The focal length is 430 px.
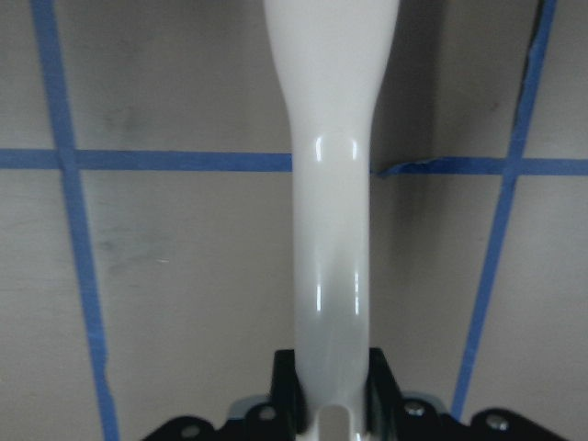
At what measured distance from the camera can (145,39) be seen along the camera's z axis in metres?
0.19

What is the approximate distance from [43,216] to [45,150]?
0.04m

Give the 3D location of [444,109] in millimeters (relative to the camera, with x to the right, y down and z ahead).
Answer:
(78, -59, 224)

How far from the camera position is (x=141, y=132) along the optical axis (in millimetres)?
209

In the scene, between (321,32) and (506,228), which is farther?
(506,228)

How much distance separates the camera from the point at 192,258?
237 millimetres

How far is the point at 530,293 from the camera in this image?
10.88 inches

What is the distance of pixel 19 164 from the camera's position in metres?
0.21

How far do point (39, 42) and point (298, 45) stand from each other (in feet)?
0.42

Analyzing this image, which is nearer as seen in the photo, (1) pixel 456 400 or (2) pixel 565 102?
(2) pixel 565 102

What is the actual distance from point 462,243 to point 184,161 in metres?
0.17

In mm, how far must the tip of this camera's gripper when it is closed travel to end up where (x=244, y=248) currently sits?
98

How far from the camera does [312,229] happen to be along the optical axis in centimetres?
14.2

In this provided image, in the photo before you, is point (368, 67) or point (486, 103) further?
point (486, 103)

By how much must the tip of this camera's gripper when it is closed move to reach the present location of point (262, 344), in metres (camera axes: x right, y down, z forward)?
(-0.033, 0.019, 0.104)

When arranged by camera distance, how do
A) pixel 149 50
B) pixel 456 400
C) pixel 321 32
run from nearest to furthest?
pixel 321 32, pixel 149 50, pixel 456 400

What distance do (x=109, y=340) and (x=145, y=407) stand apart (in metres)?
0.06

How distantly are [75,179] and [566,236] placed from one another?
284mm

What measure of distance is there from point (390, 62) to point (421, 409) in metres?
0.16

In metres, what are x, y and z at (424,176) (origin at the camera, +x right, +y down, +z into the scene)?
(0.072, -0.025, 0.237)

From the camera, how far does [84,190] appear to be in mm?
216

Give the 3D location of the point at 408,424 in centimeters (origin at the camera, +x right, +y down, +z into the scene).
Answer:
(2.8, 5.1, 10.7)

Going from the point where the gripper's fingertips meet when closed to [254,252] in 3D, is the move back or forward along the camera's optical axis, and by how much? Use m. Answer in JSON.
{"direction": "forward", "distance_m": 0.080}

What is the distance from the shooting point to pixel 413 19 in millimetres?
205

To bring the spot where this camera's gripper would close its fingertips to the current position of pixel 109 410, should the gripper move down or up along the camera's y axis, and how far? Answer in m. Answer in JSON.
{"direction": "down", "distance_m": 0.061}

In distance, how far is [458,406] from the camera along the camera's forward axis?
12.06 inches

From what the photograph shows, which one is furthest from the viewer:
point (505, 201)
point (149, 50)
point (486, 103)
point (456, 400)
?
point (456, 400)
